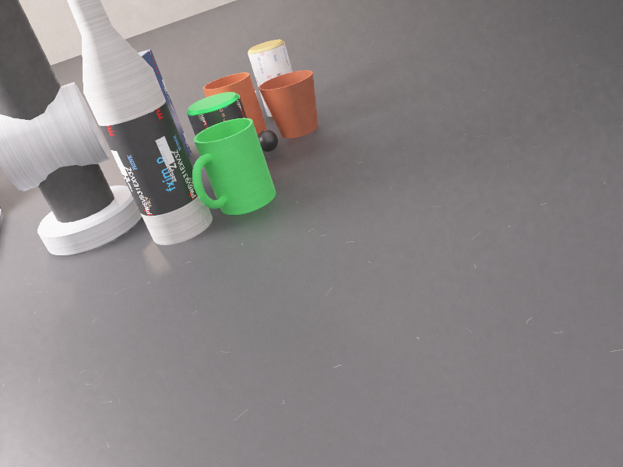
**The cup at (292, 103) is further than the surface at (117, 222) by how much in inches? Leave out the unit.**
5.2

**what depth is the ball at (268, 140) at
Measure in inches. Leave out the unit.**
31.5

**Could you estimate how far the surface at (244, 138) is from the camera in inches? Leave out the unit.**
24.3

